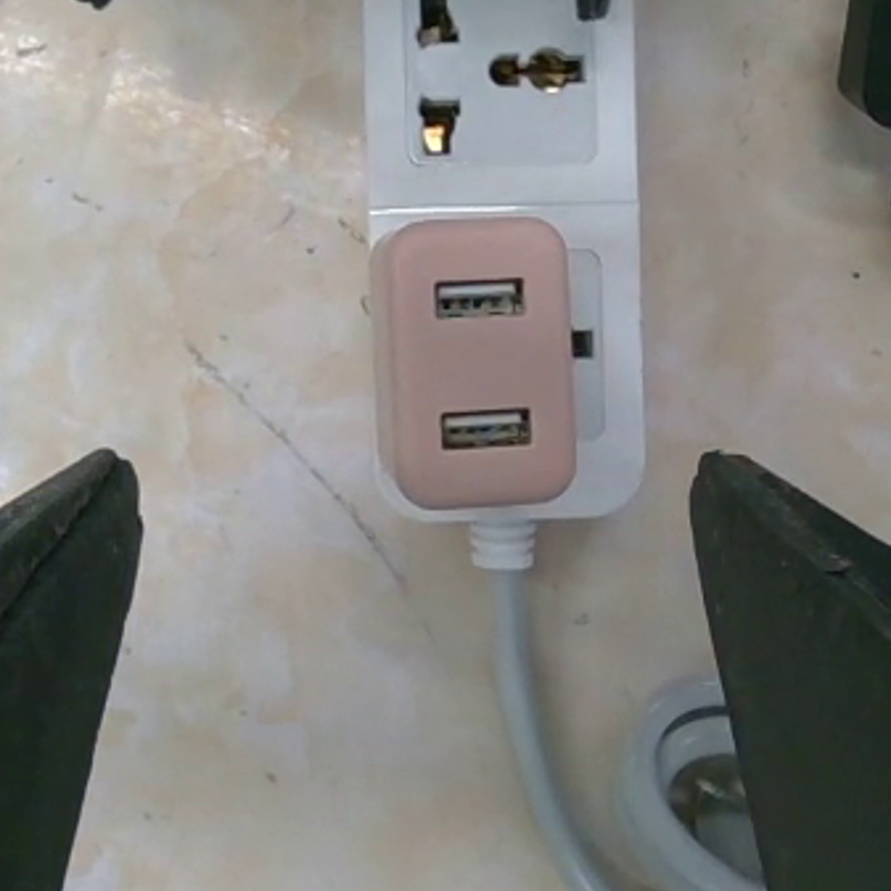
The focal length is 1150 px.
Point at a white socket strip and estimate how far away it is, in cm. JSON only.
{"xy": [487, 149], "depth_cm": 20.4}
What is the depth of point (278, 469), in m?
0.234
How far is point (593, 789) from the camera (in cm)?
23.6
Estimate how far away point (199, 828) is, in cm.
23.4
